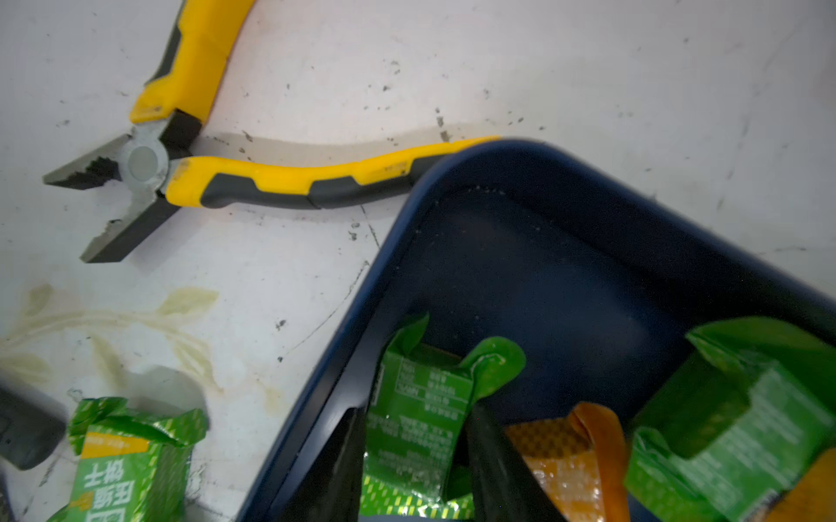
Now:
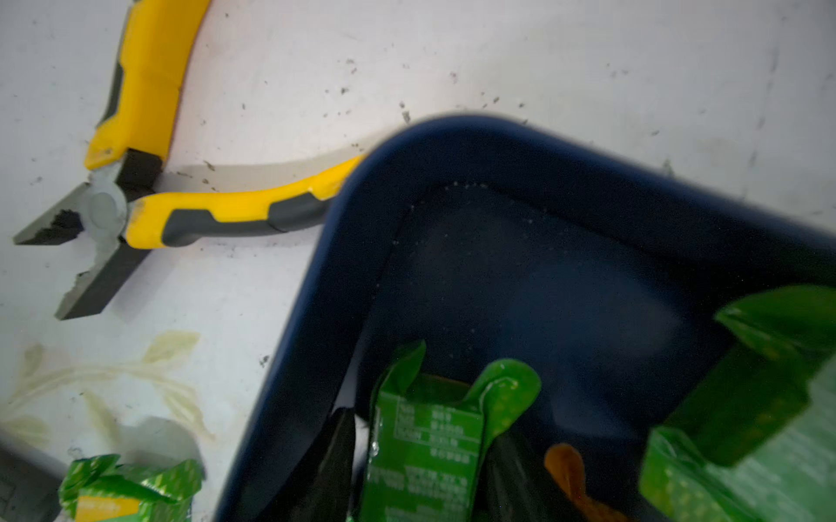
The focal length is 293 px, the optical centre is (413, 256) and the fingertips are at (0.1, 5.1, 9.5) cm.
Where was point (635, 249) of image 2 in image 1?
[621, 264]
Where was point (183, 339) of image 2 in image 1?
[202, 296]
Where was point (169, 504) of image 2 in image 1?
[176, 447]
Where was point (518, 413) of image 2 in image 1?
[502, 383]
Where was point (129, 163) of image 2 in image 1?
[174, 122]
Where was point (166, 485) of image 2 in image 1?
[175, 429]
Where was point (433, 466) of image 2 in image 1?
[425, 419]
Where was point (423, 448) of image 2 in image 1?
[418, 403]
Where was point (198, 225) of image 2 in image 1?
[238, 191]
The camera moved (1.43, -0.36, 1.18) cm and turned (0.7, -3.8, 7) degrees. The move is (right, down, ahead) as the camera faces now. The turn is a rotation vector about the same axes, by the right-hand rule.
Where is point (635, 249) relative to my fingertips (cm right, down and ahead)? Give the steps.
Match in image 1: (621, 264)
Lens distortion: small
Without the rotation = (621, 264) rotated by (-0.7, 3.8, -7) degrees = (651, 240)
Shift in x = 651 − 635 = 16 px
Pixels from centre = 651 − 413 = 238 px
Depth = (focal length × move right − pixels from centre × move ahead) / shift = (293 × 1.43 − 238 × 1.18) / 16 = (418.99 − 280.84) / 16 = 138.15 / 16 = 8.6 cm
Right of the camera = (x − centre x) × depth / focal length = (635 − 413) × 8.6 / 293 = 6.5 cm
Down from the camera = (y − centre y) × depth / focal length = (249 − 256) × 8.6 / 293 = -0.2 cm
Offset = (right, down, depth) − fingertips = (6.5, -0.2, 8.6) − (0.1, 5.1, 9.5) = (6.4, -5.3, -0.9) cm
Is that point where the fingertips would close? no
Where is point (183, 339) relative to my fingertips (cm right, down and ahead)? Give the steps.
Match in image 1: (202, 296)
Lens distortion: small
Without the rotation = (202, 296) rotated by (-0.7, 3.8, -7) degrees = (236, 321)
Shift in x = 236 − 183 = 53 px
Pixels from centre = 236 − 413 = -177 px
Depth = (focal length × move right − pixels from centre × move ahead) / shift = (293 × 1.43 − (-177) × 1.18) / 53 = (418.99 − (-208.86)) / 53 = 627.85 / 53 = 11.8 cm
Right of the camera ≈ -9.3 cm
Down from the camera ≈ 3.1 cm
Offset = (right, down, depth) − fingertips = (-9.3, 3.1, 11.8) − (0.1, 5.1, 9.5) = (-9.4, -2.0, 2.3) cm
Is that point where the fingertips would close? no
